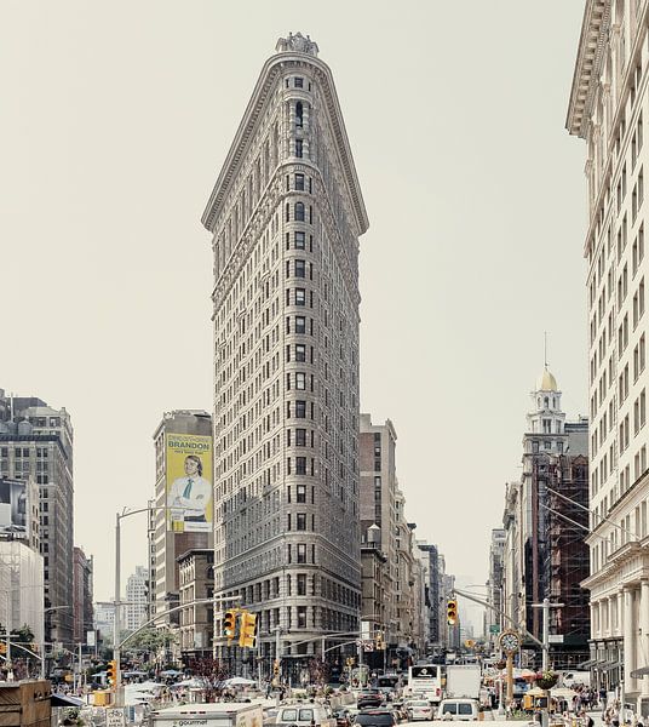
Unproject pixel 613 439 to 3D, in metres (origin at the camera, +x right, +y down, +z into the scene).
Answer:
(16.65, 4.36, 79.31)

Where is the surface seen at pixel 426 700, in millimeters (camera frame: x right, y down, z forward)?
(5328, 17561, 71625)

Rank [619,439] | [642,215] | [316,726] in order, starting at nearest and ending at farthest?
[316,726] < [642,215] < [619,439]

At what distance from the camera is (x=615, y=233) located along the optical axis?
7756cm

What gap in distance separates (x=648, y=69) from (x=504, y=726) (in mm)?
48386

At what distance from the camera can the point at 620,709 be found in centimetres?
6619

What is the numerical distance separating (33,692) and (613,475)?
6487 cm

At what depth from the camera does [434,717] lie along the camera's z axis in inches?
2510

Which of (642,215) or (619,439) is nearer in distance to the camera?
(642,215)

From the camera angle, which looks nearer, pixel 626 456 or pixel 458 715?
pixel 458 715

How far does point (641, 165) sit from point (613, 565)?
20419 millimetres

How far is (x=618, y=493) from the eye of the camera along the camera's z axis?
7656 cm

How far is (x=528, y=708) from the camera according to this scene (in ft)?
201

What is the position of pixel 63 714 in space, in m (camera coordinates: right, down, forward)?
(-10.73, 14.42, 56.56)

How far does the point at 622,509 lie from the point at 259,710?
36.0m

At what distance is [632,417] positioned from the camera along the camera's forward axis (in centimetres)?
6862

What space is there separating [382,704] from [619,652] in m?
14.4

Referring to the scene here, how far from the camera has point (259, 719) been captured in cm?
3822

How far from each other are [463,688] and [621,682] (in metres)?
12.0

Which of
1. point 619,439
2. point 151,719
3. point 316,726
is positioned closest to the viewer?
point 151,719

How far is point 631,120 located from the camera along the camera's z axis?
69.2 metres

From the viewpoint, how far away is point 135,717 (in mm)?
64812
